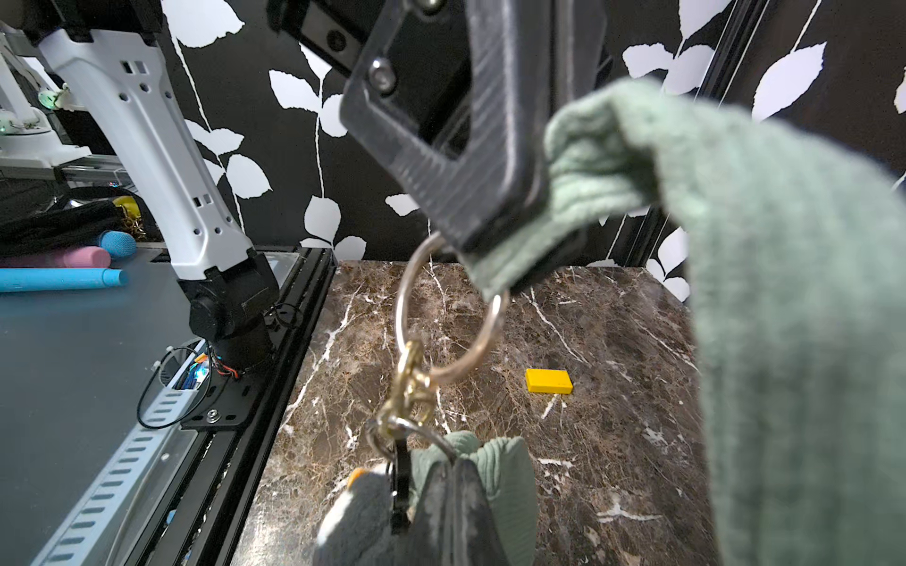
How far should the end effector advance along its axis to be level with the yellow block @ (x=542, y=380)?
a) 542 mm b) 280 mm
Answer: b) 280 mm
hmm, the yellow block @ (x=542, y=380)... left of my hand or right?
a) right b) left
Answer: a) right
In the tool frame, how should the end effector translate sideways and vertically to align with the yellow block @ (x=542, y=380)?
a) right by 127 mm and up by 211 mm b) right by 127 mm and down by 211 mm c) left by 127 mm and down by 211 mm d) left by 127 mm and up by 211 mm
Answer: b) right by 127 mm and down by 211 mm
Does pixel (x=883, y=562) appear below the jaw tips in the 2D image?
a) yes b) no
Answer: a) yes
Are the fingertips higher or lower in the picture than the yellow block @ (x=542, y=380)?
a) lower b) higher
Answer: a) lower
